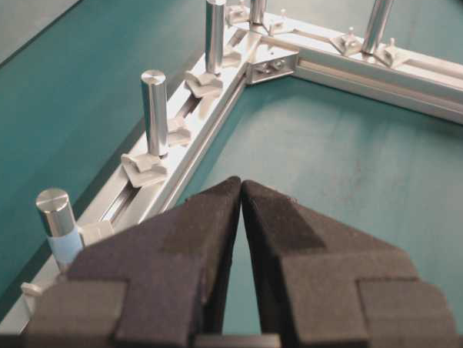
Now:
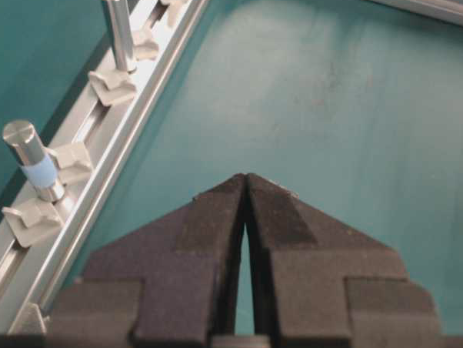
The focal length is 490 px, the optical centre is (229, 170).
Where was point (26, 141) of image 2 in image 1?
[58, 209]
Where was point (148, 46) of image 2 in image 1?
[180, 133]
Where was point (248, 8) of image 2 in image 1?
[275, 108]
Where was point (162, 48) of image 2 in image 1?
[193, 136]
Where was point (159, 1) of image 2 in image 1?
[192, 94]
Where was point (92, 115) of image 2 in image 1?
[121, 196]
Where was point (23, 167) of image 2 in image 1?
[50, 238]
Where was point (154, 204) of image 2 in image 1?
hidden
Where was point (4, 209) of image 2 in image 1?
[23, 285]
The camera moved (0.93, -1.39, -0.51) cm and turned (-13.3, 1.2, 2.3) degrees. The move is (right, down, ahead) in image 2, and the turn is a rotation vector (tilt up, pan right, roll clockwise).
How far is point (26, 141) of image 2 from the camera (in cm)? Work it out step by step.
Match in image 1: (58, 209)
Lens distortion: small
With the camera's turn undone = (58, 209) rotated by (13.3, -1.2, -2.3) degrees = (45, 102)
Disparity in y = 102 − 141 = -39 px
Pixels from centre = 102 − 170 = -68 px
Depth = (focal length × move down − pixels from centre × move ahead) / disparity = (490 × (-1.39) − (-68) × (-0.51)) / (-39) = (-681.1 − 34.68) / (-39) = -715.78 / (-39) = 18.4 cm
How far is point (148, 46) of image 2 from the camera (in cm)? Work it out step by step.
Match in image 1: (180, 133)
Lens distortion: small
With the camera's turn undone = (180, 133) rotated by (13.3, -1.2, -2.3) degrees = (163, 17)
Disparity in y = 17 − 46 = -29 px
Pixels from centre = 17 − 170 = -153 px
Depth = (focal length × move down − pixels from centre × move ahead) / disparity = (490 × (-1.39) − (-153) × (-0.51)) / (-29) = (-681.1 − 78.03) / (-29) = -759.13 / (-29) = 26.2 cm
